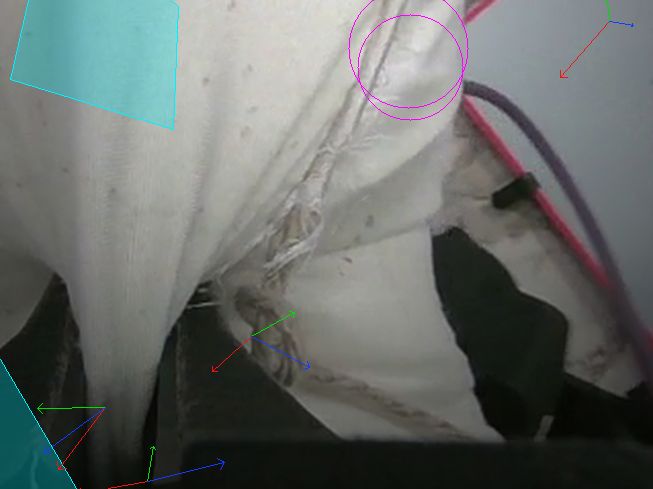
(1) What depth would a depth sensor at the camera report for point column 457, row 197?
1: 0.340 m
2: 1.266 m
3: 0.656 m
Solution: 3
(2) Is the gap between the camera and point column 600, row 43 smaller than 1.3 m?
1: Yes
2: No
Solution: 1
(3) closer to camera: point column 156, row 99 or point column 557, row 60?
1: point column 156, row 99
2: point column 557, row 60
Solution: 1
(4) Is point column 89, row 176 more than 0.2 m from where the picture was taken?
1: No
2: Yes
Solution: 1
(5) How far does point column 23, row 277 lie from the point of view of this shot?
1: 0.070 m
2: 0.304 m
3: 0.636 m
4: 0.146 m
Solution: 4
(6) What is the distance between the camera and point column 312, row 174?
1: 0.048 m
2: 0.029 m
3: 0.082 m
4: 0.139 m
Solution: 4
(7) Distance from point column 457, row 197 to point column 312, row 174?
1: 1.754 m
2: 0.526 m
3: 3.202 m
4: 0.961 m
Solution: 2
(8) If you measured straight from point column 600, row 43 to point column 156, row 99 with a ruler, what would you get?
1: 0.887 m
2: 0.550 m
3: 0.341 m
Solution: 2
